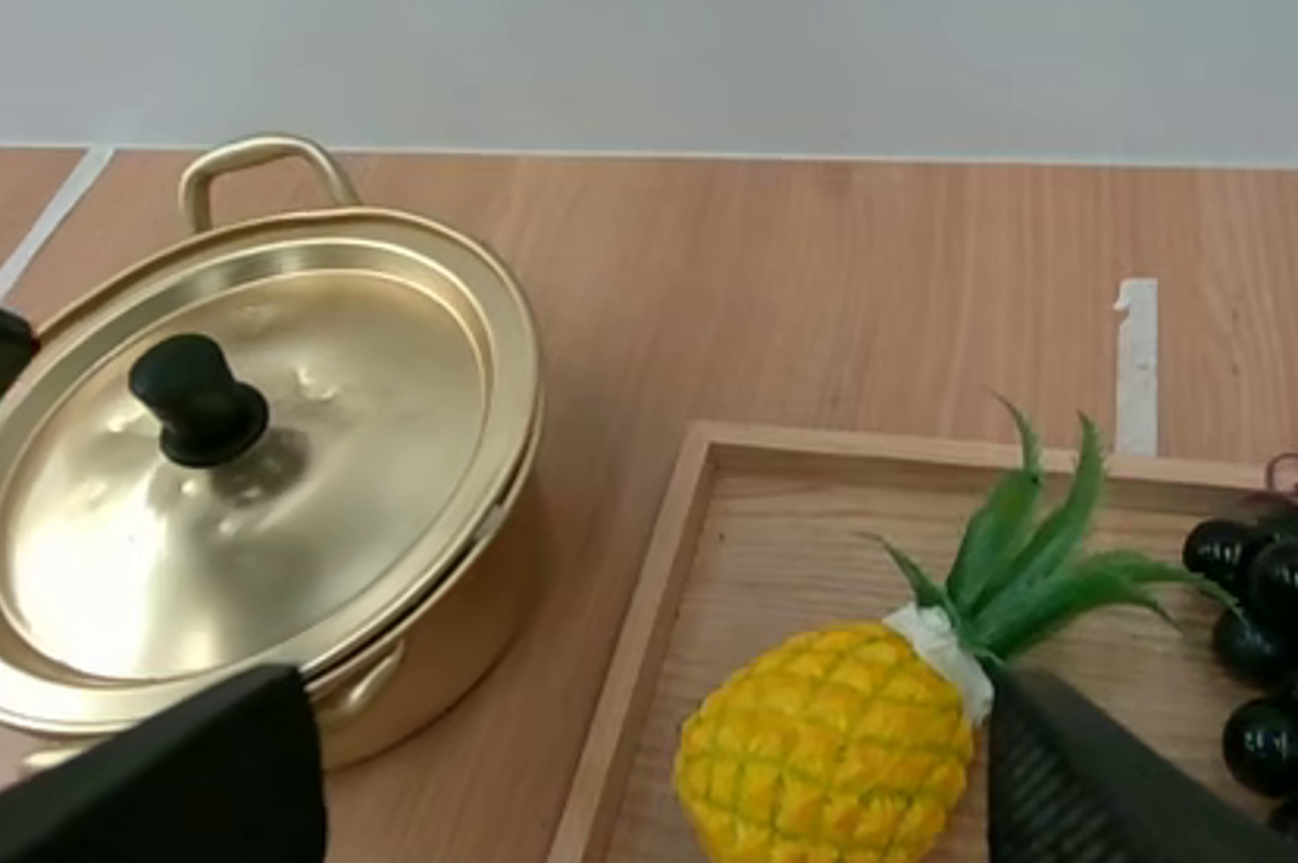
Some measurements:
Would a 12 centimeters slot accommodate the pot widthwise?
(a) Yes (b) No
Answer: (b)
Quick one: depth of the pot?
(a) 30.7 centimeters (b) 50.7 centimeters
Answer: (a)
